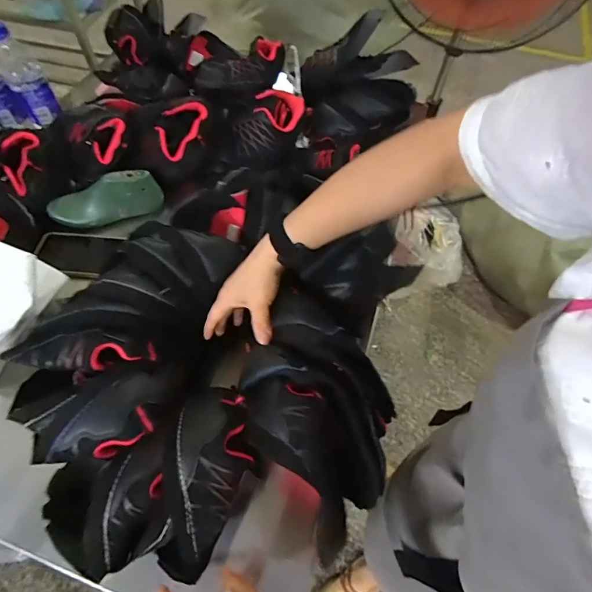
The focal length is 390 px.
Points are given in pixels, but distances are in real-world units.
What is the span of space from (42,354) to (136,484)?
0.18m

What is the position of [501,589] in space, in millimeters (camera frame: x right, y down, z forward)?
(111, 157, 224)

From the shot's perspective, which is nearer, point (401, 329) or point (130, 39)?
point (130, 39)

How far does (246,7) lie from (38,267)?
1.37m

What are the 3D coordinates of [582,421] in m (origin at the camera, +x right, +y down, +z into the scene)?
(0.149, 0.065, 0.211)

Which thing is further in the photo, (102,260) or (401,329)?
(401,329)

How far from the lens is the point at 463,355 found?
1405 millimetres

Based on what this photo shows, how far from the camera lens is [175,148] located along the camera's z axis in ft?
2.18

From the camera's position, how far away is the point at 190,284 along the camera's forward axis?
47.9 centimetres

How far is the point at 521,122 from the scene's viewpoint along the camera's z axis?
260 mm

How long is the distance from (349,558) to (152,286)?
103.0cm

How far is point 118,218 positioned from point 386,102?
1.828ft

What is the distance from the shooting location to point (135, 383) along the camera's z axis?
43.3 cm

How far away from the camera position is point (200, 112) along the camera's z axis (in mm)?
670

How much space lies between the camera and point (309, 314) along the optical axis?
455 millimetres

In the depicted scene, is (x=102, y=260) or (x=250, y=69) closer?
(x=250, y=69)

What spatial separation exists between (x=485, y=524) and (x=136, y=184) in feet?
2.17

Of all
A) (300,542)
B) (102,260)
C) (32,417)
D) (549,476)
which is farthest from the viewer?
(102,260)

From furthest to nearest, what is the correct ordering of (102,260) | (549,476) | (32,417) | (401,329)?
(401,329) > (102,260) > (32,417) > (549,476)

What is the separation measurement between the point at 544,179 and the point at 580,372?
0.13 m

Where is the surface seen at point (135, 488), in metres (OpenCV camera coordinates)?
(-0.148, 0.175, 0.372)

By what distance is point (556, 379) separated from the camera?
0.23m

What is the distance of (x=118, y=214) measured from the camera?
2.270 feet
